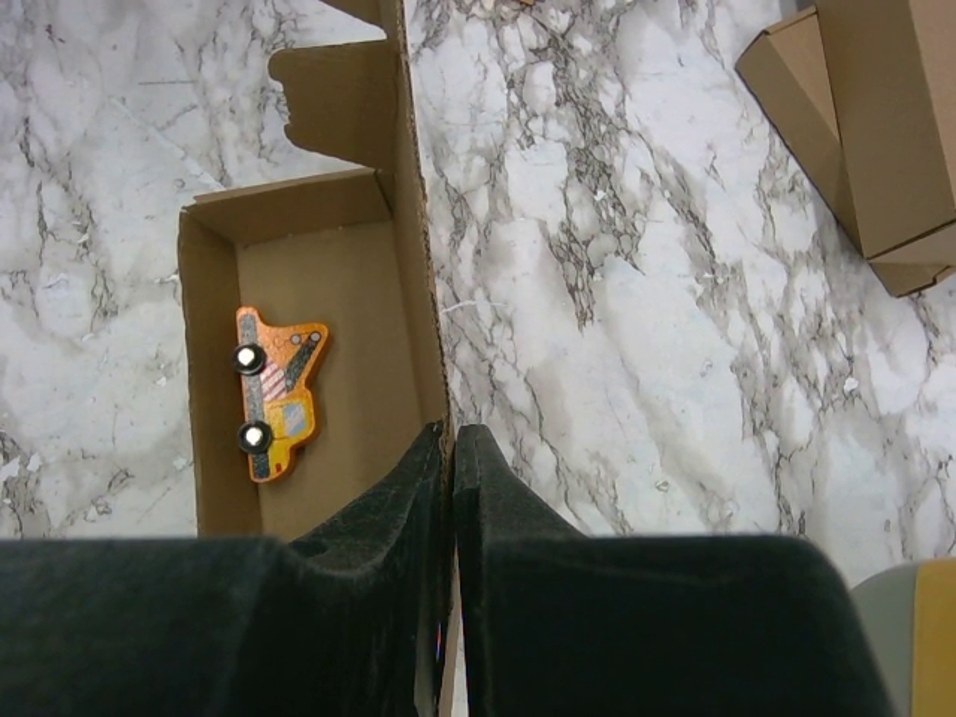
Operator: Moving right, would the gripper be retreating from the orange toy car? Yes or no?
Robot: yes
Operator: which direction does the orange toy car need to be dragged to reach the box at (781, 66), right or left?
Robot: right
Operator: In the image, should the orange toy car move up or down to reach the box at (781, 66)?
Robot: up
